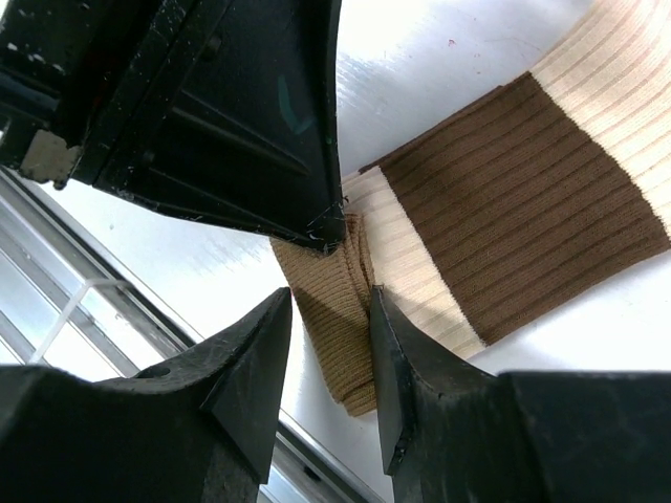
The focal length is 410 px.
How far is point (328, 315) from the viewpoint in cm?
15.1

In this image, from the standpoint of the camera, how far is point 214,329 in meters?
0.170

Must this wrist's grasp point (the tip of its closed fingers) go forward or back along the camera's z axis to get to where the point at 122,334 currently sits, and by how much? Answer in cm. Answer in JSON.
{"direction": "forward", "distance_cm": 2.8}

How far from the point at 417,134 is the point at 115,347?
0.155m

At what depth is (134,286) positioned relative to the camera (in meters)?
0.182

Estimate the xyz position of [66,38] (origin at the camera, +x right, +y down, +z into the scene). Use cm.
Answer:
(-4.3, -3.3, 6.3)

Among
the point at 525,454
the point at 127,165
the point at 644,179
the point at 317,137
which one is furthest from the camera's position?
the point at 644,179

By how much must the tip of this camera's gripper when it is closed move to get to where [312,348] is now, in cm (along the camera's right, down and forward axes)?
(-0.7, 2.0, 1.0)

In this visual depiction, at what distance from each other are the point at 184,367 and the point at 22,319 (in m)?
0.162

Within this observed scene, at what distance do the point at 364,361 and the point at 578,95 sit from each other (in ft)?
0.406

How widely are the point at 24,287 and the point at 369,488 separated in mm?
180

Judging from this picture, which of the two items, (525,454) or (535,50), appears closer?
(525,454)

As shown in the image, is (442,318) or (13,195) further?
(13,195)

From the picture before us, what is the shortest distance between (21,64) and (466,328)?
13.7cm

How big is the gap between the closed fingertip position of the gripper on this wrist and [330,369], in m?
0.025

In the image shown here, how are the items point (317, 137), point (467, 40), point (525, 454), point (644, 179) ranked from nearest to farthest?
point (525, 454) < point (317, 137) < point (644, 179) < point (467, 40)

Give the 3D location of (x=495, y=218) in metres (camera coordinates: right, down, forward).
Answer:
(0.054, -0.011, 0.147)

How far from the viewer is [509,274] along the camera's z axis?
0.469 feet

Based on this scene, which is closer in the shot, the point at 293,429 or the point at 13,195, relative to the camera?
the point at 293,429

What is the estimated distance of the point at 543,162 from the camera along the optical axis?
0.479 feet

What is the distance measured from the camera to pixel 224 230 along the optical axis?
0.174 meters

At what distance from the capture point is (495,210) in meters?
0.147

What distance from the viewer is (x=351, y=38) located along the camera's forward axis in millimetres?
173

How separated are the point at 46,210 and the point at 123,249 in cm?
5.3

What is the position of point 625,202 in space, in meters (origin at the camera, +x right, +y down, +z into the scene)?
(0.095, -0.016, 0.137)

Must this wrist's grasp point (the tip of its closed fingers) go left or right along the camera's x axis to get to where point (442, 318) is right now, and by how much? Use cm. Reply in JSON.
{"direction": "right", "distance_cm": 4.1}

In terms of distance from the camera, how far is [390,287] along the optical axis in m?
0.153
